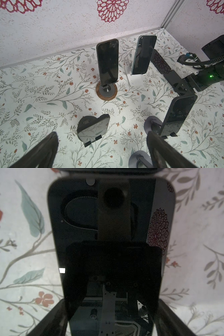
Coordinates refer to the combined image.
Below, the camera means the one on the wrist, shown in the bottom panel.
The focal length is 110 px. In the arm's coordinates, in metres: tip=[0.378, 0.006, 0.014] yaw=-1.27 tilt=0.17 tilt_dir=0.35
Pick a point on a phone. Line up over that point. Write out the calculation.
Phone: at (108, 227)
Spot straight below the gripper: (110, 305)
Gap right in the picture ≈ -0.001 m
Gap up in the picture ≈ 0.063 m
Picture right, in the arm's axes = (cos(yaw), sin(yaw)) = (cos(-1.27), sin(-1.27)) = (0.296, -0.955)
Picture up, in the arm's axes = (-sin(yaw), cos(yaw)) = (0.955, 0.296)
Move = gap right · picture right + gap up · picture up = -0.001 · (0.296, -0.955) + 0.063 · (0.955, 0.296) = (0.060, 0.020) m
Goal = tip + move = (0.378, 0.006) + (0.060, 0.020) = (0.438, 0.026) m
Distance to move = √(0.060² + 0.020²) = 0.063 m
Lined up before moving (within 0.02 m)? 0.063 ≥ 0.02, so no
